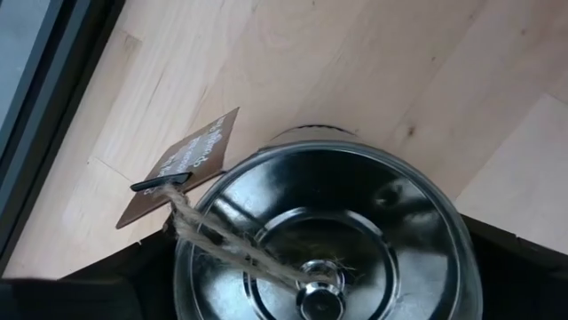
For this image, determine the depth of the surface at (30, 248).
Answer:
19.3cm
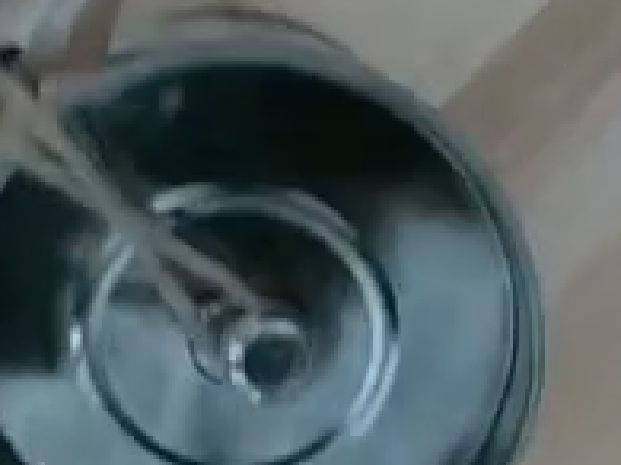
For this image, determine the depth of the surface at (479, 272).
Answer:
12.7cm
